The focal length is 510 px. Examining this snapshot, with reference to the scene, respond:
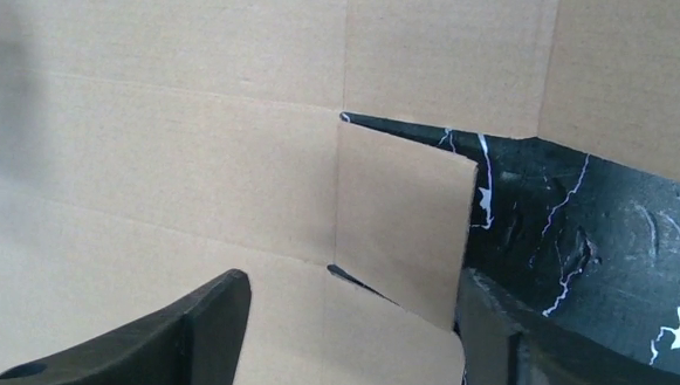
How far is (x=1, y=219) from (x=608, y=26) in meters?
0.287

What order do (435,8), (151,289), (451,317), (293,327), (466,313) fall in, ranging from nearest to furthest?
(466,313) < (435,8) < (451,317) < (293,327) < (151,289)

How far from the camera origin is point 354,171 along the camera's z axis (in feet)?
0.588

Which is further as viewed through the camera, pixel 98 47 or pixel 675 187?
pixel 98 47

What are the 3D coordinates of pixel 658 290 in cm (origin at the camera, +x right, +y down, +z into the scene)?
(9.8, 3.0, 14.7)

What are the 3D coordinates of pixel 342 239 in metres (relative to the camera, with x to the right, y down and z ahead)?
(0.001, 0.018, 0.189)

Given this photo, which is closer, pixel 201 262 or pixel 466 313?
pixel 466 313

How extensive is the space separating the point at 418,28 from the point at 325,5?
3.2 cm

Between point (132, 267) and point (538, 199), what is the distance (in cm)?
18.3

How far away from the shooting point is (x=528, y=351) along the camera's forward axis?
0.081 m

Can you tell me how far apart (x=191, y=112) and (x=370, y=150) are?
74 mm

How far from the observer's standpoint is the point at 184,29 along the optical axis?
19.2 cm

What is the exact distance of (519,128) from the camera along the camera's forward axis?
152 mm

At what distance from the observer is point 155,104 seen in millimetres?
208

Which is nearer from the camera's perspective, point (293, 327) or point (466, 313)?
point (466, 313)

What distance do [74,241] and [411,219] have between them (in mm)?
171

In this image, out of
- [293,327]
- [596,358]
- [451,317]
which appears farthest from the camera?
[293,327]

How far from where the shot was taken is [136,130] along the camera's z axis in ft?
0.707

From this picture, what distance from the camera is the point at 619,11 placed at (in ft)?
0.429

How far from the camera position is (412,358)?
19.1 cm

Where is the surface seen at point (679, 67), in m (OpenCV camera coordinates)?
(0.088, -0.033, 0.127)

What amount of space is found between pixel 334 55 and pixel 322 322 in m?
0.103

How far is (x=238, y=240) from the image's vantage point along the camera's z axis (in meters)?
0.210
